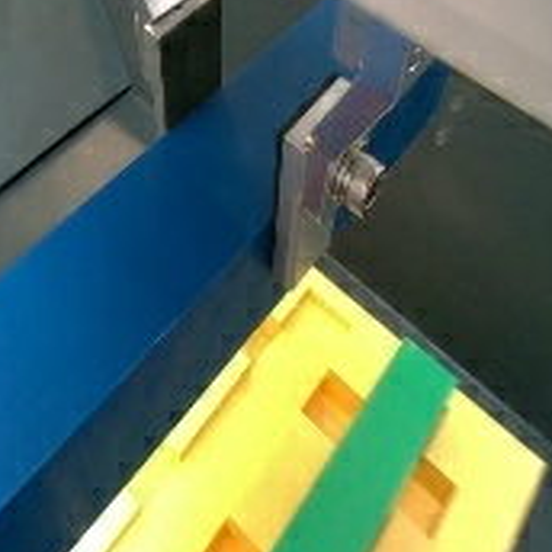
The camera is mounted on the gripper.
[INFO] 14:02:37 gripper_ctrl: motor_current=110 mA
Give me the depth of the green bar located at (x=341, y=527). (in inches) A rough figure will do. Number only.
10
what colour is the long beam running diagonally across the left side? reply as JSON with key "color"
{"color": "blue"}
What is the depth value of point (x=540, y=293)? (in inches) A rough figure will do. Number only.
14
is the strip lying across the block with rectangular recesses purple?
No, it's green.
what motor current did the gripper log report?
The log reported a motor current of 110 mA.
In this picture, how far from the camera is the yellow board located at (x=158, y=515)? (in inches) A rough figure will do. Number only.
11
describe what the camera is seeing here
A close-up of a yellow block with rectangular recesses and a green strip across it, next to a blue beam and a metal bracket with a round metal fitting.
